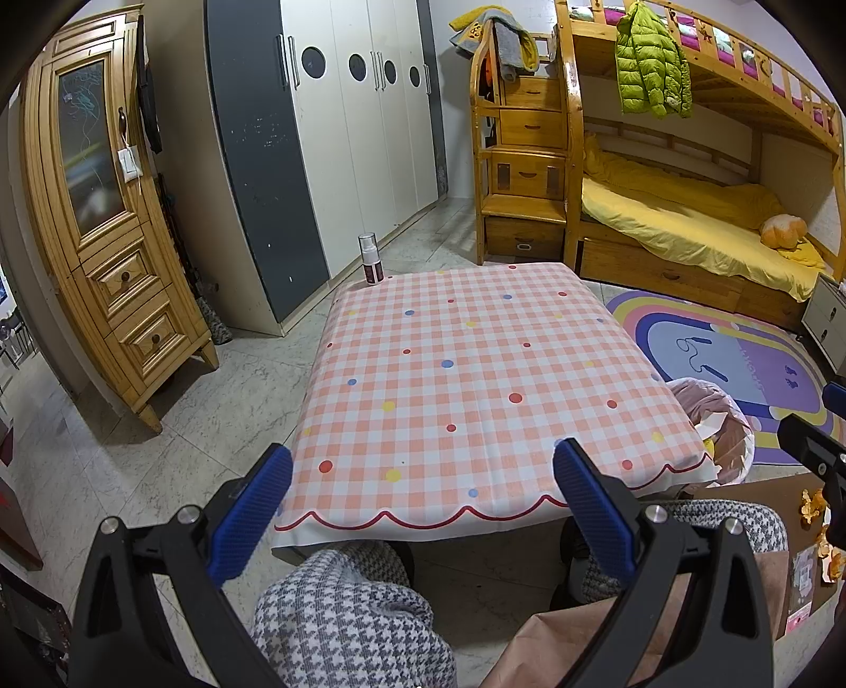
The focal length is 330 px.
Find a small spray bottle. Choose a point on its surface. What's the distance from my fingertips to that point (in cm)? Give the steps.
Where the fingertips would meet: pixel (421, 442), depth ~ 13.1 cm
Small spray bottle: pixel (370, 260), depth ~ 57.5 cm
Forward = object depth - fingertip depth = 57.5 - 13.1 = 44.4 cm
Right of the fingertips ~ -9.3 cm
Down from the fingertips ~ -21.4 cm
Distance = sqrt(forward**2 + right**2 + down**2) = sqrt(44.4**2 + (-9.3)**2 + (-21.4)**2) = 50.2 cm
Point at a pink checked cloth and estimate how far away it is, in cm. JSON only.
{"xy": [466, 371], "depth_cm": 39.8}
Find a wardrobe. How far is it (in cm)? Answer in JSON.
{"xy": [344, 133], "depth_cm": 128.1}
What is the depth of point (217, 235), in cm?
101.5
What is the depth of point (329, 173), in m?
1.280
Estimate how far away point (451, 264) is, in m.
1.627
